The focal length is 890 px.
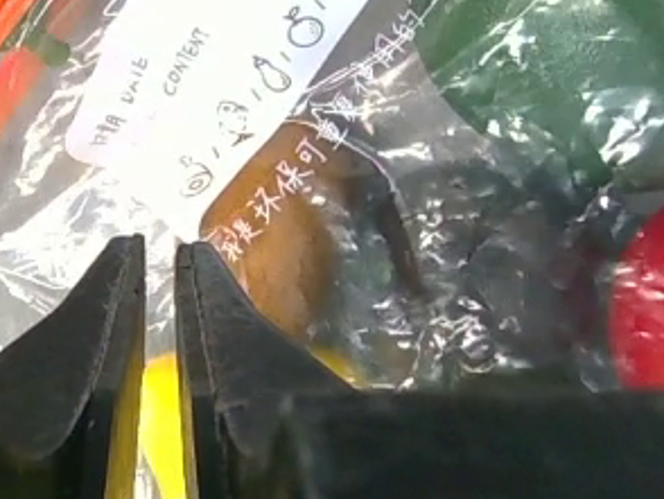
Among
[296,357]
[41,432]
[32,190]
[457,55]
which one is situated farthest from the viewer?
[32,190]

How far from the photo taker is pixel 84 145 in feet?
0.768

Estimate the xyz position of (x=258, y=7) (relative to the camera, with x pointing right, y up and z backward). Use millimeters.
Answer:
(-18, 60, -218)

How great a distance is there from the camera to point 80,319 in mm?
104

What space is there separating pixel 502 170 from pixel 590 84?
0.092ft

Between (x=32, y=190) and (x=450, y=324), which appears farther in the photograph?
(x=32, y=190)

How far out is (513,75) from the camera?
21.3 centimetres

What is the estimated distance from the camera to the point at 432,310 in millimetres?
228

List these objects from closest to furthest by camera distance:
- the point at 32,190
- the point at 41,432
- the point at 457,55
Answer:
the point at 41,432, the point at 457,55, the point at 32,190

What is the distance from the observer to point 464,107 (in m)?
0.219

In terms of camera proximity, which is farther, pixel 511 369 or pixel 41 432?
pixel 511 369

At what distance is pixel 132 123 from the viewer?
231 millimetres

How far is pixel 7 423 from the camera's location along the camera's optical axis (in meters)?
0.073

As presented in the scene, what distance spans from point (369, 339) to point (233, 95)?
7.2 cm

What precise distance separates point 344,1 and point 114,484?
5.95 inches

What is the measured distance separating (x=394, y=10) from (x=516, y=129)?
4.1 cm

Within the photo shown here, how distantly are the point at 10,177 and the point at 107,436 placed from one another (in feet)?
0.590

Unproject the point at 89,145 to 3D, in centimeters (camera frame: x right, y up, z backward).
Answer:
(-6.6, 2.8, -23.4)

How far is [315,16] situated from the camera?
0.727 ft

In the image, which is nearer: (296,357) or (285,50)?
(296,357)

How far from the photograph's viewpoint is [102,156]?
0.770 feet

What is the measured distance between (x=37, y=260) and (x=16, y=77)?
69 millimetres

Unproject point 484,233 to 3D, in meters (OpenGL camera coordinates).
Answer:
(0.036, 0.004, -0.225)
